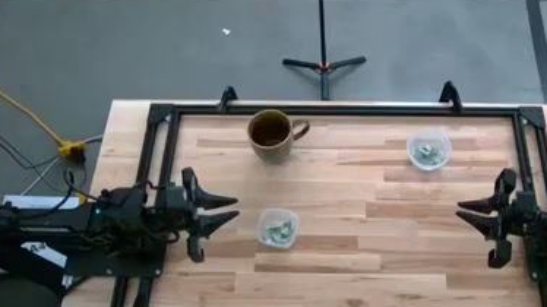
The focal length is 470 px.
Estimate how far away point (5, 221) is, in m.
0.852
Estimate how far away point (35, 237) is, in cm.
90.6
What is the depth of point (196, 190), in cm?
89.9
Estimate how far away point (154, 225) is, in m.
0.854
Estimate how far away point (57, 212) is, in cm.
86.1
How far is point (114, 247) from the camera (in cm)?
90.3
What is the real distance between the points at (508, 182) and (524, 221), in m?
0.106
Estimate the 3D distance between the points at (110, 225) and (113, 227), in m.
0.007
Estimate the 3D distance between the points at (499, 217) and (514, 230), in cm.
3.6
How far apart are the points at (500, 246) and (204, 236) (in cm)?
53.9
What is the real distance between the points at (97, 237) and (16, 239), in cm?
20.8
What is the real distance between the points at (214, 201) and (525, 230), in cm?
57.7
